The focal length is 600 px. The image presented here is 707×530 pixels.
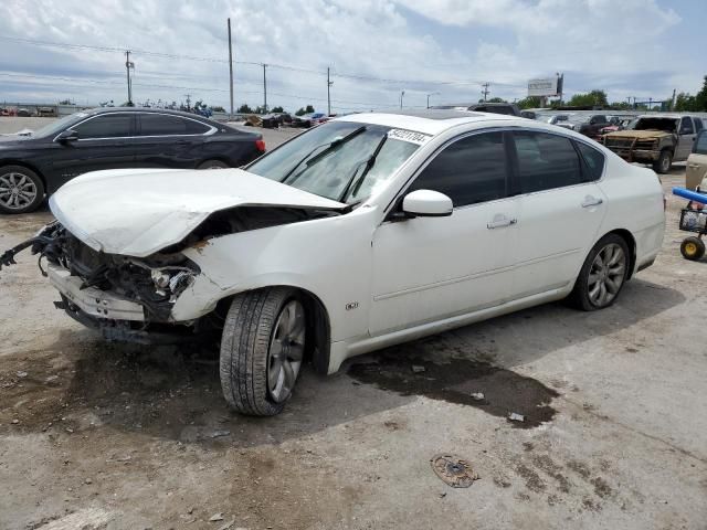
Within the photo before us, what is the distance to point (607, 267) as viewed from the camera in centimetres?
512

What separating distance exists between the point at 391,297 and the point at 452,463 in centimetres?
105

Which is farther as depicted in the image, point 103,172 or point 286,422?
point 103,172

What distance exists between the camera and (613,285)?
17.2 feet

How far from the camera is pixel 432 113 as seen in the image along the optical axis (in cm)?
454

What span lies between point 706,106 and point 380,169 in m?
51.5

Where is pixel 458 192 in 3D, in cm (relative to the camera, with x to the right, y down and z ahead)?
(70, -48, 394)

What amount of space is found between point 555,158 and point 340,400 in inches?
99.5

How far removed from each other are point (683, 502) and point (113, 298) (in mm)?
2935

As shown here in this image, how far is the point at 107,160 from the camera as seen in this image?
8852 mm

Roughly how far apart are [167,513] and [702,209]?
22.7 feet

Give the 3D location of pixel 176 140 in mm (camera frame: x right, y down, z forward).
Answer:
(-2768, -1940, 9336)

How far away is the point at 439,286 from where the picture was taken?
3.82 meters

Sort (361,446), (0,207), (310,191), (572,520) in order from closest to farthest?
(572,520)
(361,446)
(310,191)
(0,207)

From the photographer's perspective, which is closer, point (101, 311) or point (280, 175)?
point (101, 311)

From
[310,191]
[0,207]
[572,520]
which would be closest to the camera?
[572,520]

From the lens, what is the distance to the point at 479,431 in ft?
10.7

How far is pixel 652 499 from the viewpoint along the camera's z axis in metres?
2.76

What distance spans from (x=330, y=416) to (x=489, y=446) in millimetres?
877

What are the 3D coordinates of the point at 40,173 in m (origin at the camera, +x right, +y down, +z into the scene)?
(-4.52, -1.31, 8.62)

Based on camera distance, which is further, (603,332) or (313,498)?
(603,332)

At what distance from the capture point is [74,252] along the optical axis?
349 cm

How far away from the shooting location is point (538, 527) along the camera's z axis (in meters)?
2.55
